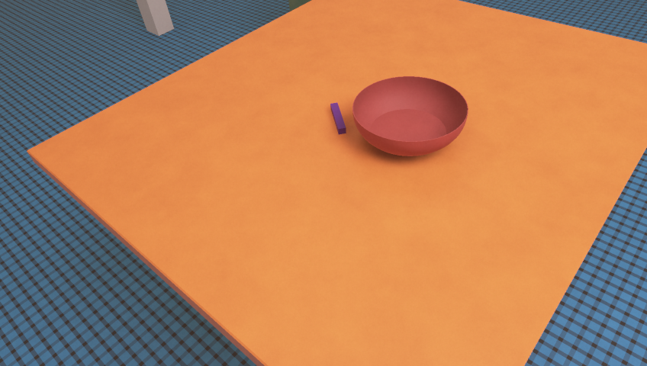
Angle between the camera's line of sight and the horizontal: 44°
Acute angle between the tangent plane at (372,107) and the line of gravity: 40°
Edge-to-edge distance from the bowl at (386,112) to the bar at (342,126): 2.5 cm
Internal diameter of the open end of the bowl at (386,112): 17.1 cm
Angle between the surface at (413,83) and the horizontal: 81°
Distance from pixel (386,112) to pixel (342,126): 8.4 cm
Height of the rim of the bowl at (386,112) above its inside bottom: 4.7 cm
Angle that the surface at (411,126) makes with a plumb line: 90°
